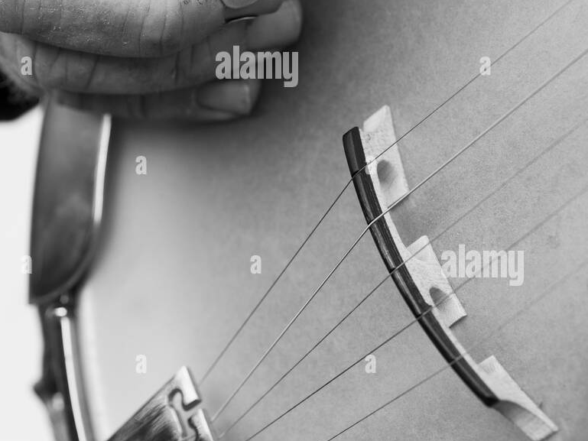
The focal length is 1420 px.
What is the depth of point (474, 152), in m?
0.300
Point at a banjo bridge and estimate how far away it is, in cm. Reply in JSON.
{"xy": [427, 273], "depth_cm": 29.9}
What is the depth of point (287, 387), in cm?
33.5
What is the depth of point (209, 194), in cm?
36.8
